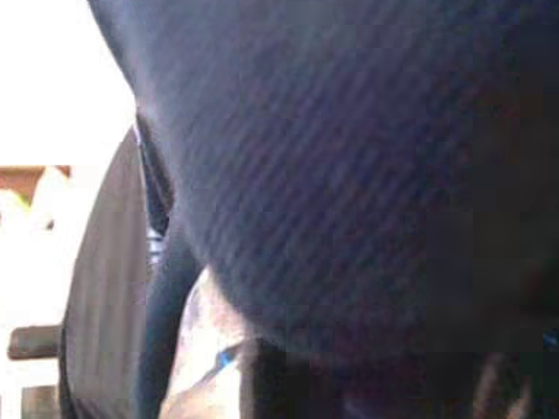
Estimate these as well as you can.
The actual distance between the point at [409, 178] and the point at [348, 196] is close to 1 centimeter.
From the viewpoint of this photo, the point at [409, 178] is 7 centimeters away.
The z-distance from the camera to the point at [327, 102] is 7 centimeters.
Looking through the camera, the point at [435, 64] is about 7 centimeters away.
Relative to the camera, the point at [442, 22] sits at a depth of 7 centimeters.
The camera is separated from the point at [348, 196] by 7 centimeters.
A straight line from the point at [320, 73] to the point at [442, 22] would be 2 centimeters long.
